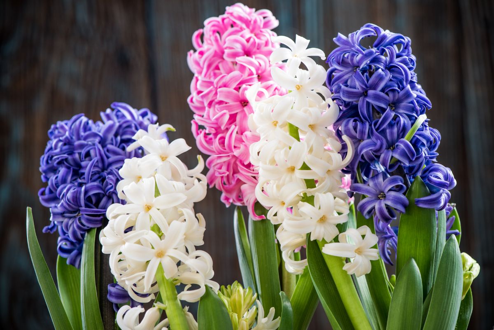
The length of the white flower cluster at (299, 154) is about 5.2 inches.
Comparing the white flower cluster at (299, 154) with the pink flower cluster at (227, 98), the object at greater depth is the pink flower cluster.
Width-wise, the pink flower cluster at (227, 98) comes in at 2.5 inches.
The hyacinth flower at (385, 121) appears at a camera distance of 15.5 inches.
To grasp the green leaf at (417, 235), the gripper must open about 0.8 inches.
In real life, the hyacinth flower at (385, 121) is about 5.3 inches long.
